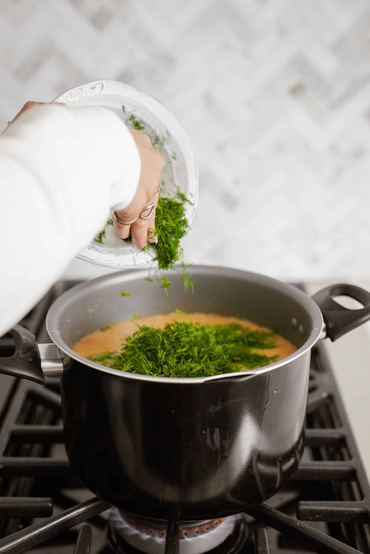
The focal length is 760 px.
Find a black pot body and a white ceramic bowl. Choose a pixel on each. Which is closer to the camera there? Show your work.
Black pot body: at (185, 415), depth ≈ 59.2 cm
White ceramic bowl: at (161, 140), depth ≈ 73.9 cm
Depths: 59.2 < 73.9
Answer: black pot body
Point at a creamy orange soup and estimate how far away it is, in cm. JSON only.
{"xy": [130, 327], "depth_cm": 81.8}
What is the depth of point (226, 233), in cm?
105.7
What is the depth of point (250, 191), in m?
1.04
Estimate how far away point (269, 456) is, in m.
0.63
